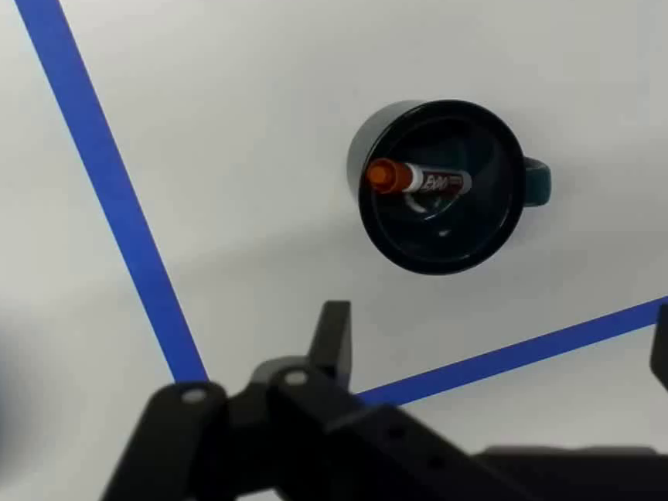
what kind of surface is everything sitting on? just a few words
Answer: white surface with blue lines
Has the orange-capped Expo marker seen at (430, 180) got more than 20 inches of space between it and the camera? Write 1 for yes and 0 for no.
Answer: 0
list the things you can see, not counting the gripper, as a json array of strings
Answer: ["dark mug", "expo marker with an orange cap", "blue tape lines"]
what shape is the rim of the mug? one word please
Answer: round
